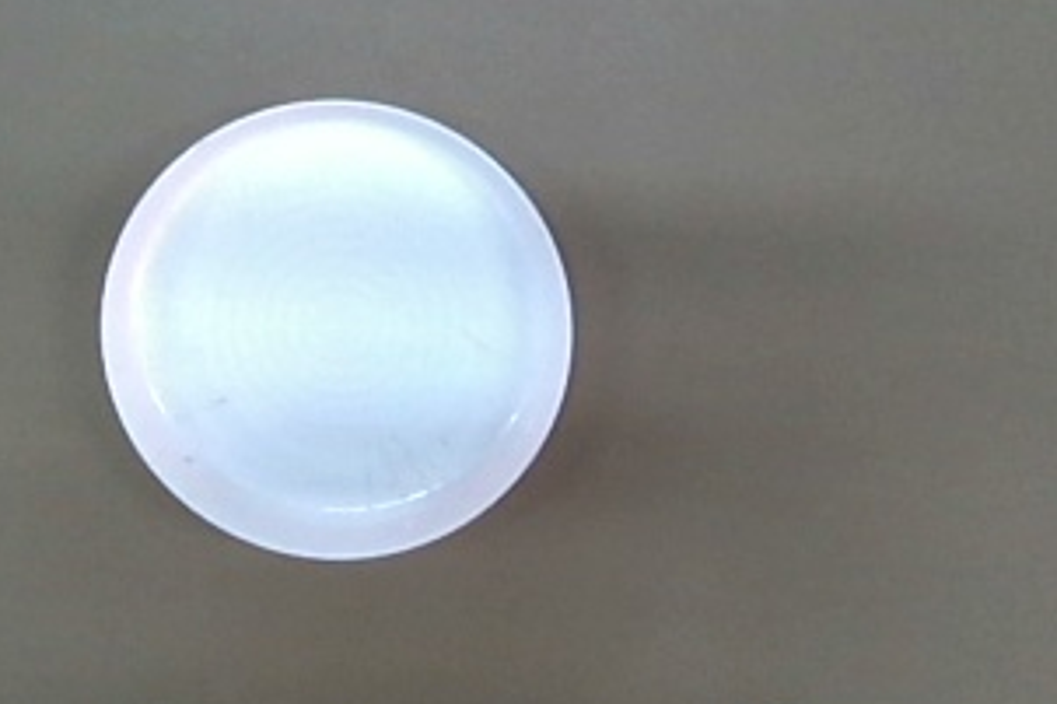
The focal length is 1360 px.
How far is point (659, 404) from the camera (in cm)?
55.7
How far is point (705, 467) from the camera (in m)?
0.561
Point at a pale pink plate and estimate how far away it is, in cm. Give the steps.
Position in the image: (341, 323)
Edges: (99, 330), (575, 330)
Span in the image = 575 − 99 = 476 px
Physical span ≈ 18.8 cm
Distance = focal length × physical span ÷ span in the image = 1360 × 18.8 ÷ 476 = 53.7 cm
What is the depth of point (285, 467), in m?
0.552
